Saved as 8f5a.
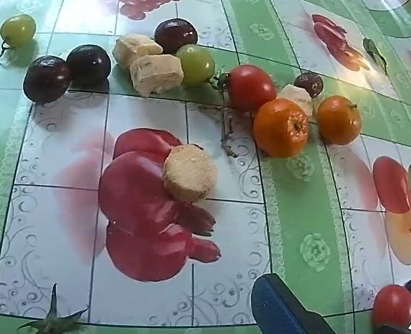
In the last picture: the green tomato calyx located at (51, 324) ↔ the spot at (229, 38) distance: 245 mm
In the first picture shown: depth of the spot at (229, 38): 267 mm
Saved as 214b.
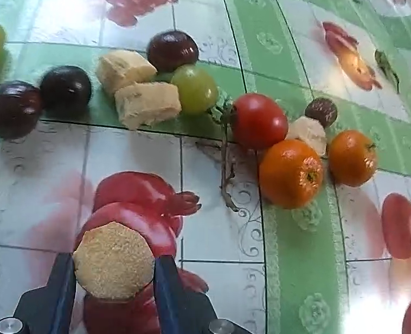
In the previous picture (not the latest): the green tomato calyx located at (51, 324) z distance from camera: 127 mm
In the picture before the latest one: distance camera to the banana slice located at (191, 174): 174 mm
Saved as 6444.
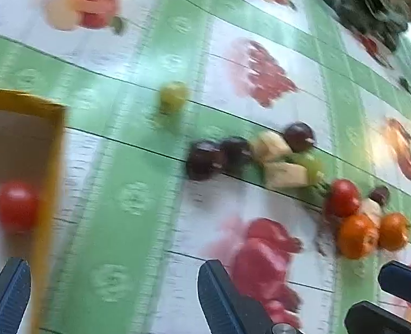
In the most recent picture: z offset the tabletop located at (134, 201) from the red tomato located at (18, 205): 57 mm
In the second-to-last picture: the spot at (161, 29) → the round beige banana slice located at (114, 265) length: 169 mm
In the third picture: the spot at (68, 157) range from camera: 213 mm
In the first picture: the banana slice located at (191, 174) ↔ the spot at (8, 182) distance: 97 mm
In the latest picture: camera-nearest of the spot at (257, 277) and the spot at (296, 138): the spot at (257, 277)
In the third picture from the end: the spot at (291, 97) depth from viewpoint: 225 mm
